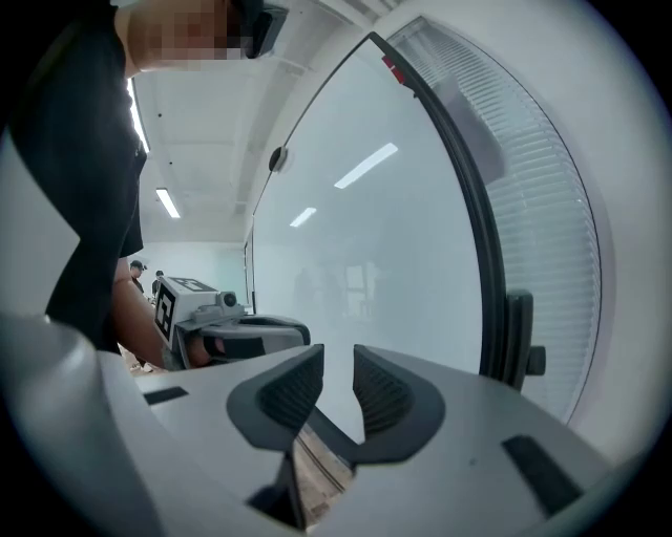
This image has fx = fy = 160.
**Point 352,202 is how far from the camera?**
Point 352,202 sits about 24.1 cm away.

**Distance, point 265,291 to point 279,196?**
Just about 45.4 cm.

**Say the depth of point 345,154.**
24.7 cm.

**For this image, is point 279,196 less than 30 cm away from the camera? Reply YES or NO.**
NO

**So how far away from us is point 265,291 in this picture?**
The camera is 74.3 cm from point 265,291.

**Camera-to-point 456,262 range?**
That's 12.8 cm.

